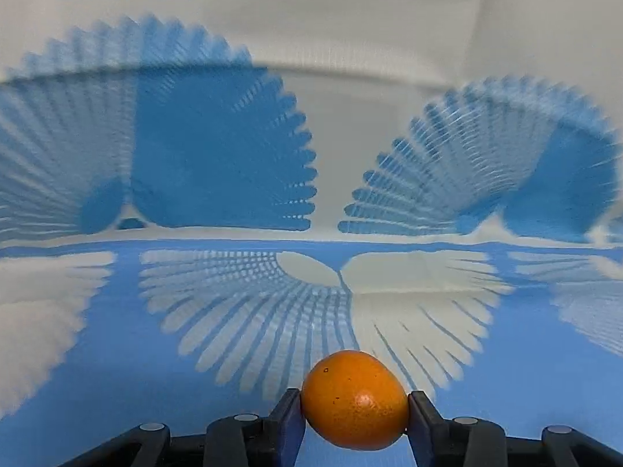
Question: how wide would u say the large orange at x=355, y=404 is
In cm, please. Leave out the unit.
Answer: 3.7

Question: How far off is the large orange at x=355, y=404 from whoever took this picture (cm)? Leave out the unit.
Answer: 13.3

